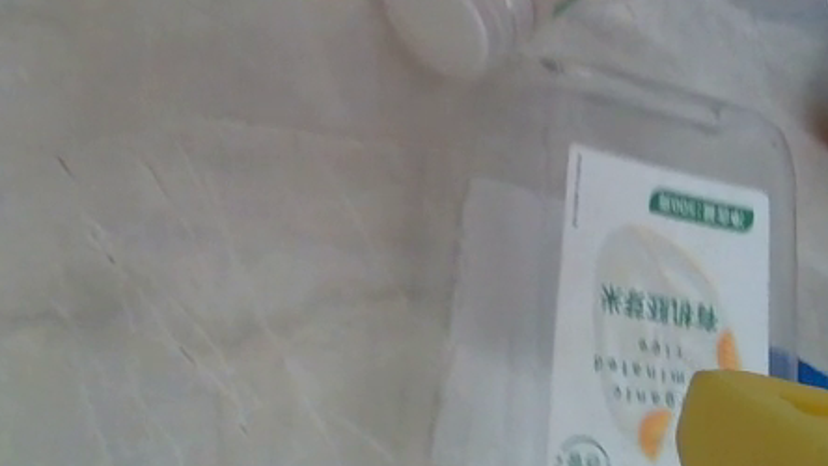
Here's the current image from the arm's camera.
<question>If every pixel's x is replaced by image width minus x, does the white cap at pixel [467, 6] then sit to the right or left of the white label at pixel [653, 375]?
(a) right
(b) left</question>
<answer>(a) right</answer>
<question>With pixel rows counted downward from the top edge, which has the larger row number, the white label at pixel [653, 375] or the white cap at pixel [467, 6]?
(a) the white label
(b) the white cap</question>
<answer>(a) the white label</answer>
